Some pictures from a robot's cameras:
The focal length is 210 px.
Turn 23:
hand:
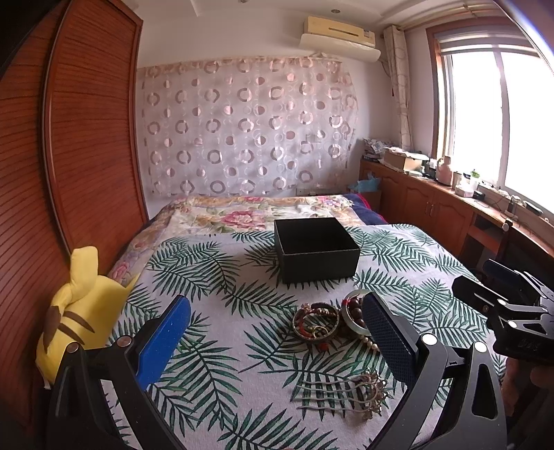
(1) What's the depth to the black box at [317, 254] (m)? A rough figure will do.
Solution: 0.31 metres
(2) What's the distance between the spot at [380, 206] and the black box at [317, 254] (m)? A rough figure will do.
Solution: 1.92 metres
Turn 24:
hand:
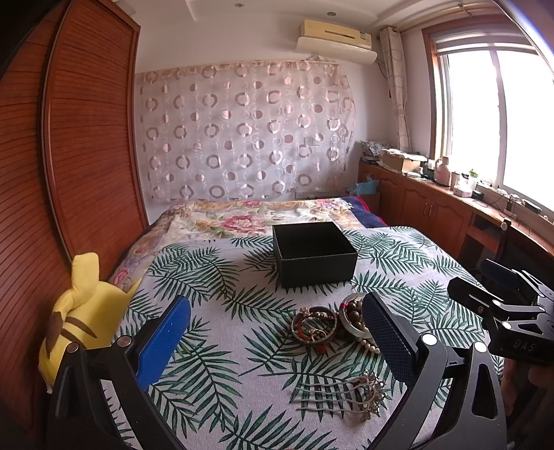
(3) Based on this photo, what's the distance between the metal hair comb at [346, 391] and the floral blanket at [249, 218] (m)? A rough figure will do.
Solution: 1.22 metres
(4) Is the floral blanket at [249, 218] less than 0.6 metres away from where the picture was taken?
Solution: no
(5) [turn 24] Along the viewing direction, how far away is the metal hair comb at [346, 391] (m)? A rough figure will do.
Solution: 0.18 metres
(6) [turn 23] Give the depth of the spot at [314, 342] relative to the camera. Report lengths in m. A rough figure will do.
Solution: 0.23 metres
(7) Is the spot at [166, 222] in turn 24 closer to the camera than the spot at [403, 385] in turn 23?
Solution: no
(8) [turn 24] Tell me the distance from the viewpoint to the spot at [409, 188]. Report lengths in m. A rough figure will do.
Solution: 1.49 metres
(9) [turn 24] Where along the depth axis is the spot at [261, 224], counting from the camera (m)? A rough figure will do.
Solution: 1.25 metres
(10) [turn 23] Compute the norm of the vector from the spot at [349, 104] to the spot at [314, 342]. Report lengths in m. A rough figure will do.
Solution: 2.37 metres
